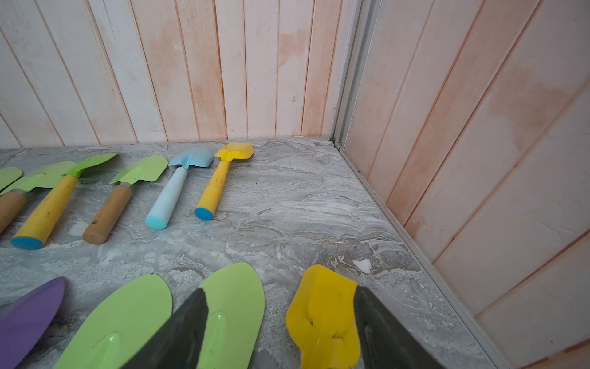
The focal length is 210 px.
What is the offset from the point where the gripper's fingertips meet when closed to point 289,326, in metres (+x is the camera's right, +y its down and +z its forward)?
(0.005, 0.067, 0.084)

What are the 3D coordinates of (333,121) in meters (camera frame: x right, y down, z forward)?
(0.127, -0.143, 0.522)

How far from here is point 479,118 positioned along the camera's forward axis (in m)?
0.238

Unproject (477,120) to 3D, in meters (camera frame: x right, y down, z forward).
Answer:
(0.228, -0.067, 0.241)

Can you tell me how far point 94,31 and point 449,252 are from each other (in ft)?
2.136

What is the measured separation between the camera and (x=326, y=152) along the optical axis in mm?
447

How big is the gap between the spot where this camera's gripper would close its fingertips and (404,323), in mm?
180

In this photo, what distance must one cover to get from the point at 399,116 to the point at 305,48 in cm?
22.7

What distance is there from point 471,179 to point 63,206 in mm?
521

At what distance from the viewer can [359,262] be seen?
9.92 inches

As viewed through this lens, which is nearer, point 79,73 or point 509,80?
point 509,80

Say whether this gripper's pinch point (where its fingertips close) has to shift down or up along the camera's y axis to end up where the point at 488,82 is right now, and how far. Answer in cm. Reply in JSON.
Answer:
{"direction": "up", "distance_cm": 15.3}

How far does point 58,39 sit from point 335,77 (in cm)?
51.6

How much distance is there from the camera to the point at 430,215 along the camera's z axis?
30.8cm

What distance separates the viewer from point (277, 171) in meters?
0.387

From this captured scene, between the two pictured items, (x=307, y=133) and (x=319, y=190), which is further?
(x=307, y=133)

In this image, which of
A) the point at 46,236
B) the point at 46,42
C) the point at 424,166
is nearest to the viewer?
the point at 46,236

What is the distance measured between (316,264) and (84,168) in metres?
0.367

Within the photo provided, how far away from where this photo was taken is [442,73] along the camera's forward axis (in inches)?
10.89

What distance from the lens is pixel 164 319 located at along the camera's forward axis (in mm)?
196

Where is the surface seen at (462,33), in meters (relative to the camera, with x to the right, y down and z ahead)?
(0.219, -0.168, 0.250)

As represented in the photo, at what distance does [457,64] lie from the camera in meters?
0.258

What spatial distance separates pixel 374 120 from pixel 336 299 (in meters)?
0.337

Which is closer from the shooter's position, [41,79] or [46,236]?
[46,236]

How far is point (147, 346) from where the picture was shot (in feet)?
0.208

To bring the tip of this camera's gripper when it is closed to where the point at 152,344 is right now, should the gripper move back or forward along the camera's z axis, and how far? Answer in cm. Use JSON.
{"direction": "back", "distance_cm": 3.1}

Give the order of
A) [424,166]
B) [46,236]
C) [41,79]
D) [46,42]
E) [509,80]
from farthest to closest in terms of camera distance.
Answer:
[41,79] → [46,42] → [424,166] → [46,236] → [509,80]
